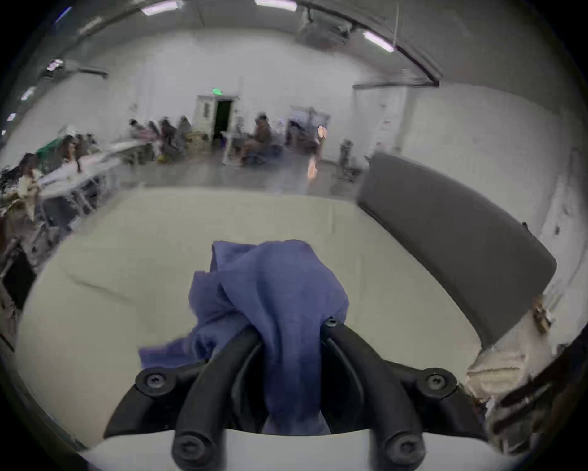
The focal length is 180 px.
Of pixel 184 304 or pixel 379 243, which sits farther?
pixel 379 243

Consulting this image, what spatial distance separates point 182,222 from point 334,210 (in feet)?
3.028

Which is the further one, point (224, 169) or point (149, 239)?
point (224, 169)

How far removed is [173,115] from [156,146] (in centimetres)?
285.4

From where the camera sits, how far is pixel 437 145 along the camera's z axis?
4.546 m

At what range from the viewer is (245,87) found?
4722mm

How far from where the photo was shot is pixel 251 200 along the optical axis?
3.497ft

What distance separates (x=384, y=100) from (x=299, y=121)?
445.8cm

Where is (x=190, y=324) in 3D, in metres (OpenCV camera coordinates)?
(-0.262, 0.224, 0.359)

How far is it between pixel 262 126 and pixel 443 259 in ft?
13.540

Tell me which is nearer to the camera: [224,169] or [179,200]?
[179,200]

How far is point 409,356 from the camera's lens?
37.2cm

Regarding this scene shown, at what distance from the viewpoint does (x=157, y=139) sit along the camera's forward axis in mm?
2988

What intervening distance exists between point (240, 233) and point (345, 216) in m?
0.704

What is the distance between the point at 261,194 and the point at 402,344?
3.734ft

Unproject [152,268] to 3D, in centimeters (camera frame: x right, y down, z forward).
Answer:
(-47.2, 11.1, 45.9)

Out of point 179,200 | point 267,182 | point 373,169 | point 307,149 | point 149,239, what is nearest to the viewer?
point 149,239

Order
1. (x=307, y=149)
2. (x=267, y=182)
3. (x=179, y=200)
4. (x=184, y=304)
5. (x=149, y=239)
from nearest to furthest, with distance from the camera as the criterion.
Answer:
(x=184, y=304) → (x=149, y=239) → (x=179, y=200) → (x=267, y=182) → (x=307, y=149)

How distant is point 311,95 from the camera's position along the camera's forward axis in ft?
17.823

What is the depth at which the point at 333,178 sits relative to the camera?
191.57 inches

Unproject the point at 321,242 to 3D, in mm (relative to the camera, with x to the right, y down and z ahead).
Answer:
(125, 31, 808)

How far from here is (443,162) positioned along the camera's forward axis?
4.507 m

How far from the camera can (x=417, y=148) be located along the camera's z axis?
5.431 metres
